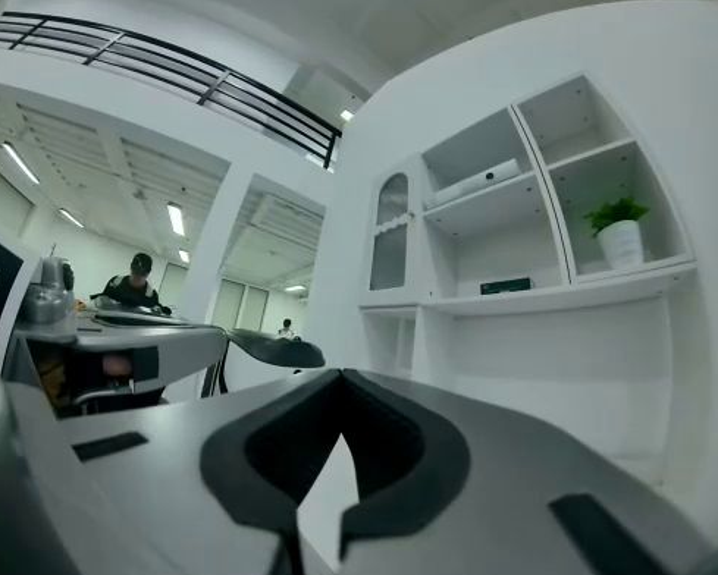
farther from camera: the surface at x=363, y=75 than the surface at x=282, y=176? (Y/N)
Y.
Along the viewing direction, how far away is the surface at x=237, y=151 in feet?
Roughly 5.1 feet.
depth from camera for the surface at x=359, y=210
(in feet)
Roughly 5.2 feet.
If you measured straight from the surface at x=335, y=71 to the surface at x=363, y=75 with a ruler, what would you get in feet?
Roughly 1.7 feet.
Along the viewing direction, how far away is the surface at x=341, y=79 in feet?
Roughly 8.7 feet.
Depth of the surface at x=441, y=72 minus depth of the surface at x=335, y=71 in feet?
Roughly -4.4 feet.
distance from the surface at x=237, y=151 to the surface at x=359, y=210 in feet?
Roughly 4.0 feet.
